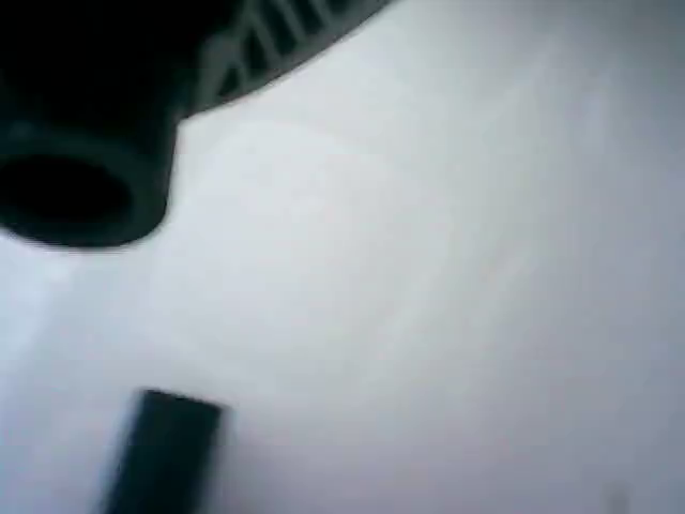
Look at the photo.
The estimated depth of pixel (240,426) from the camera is 251 mm.
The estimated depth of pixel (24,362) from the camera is 235 mm.
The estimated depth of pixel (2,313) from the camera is 230 mm.
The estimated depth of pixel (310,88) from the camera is 229 mm.
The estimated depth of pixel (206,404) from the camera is 246 mm.
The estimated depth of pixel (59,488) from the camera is 244 mm.
